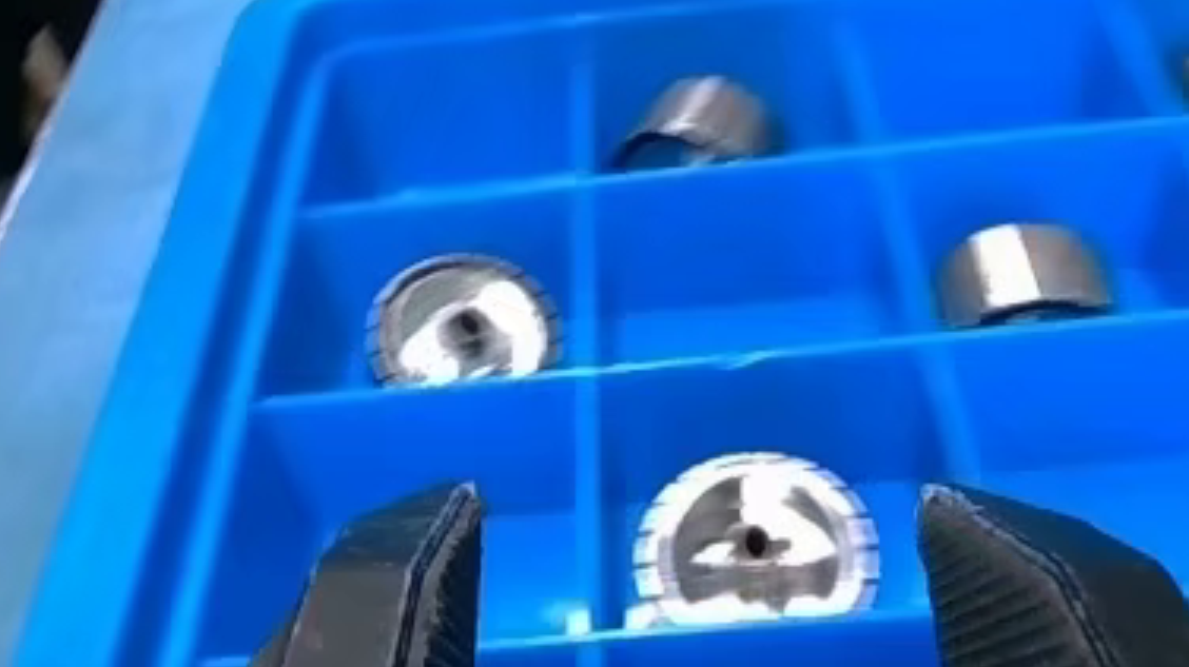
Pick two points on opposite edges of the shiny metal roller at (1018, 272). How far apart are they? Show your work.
True size ≈ 2.5 cm
Edges: (938, 281), (1099, 264)
Apparent size = √((1099 - 938)² + (281 - 264)²) = 162 px
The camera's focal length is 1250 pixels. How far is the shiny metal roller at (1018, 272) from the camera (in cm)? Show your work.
Distance from the camera = focal length × true size / apparent size = 1250 × 2.5 / 162 = 19.3 cm
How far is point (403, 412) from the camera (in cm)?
18.8
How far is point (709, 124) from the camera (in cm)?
22.6
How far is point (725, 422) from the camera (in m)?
0.192
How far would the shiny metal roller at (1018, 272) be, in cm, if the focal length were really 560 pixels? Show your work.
Distance from the camera = focal length × true size / apparent size = 560 × 2.5 / 162 = 8.6 cm
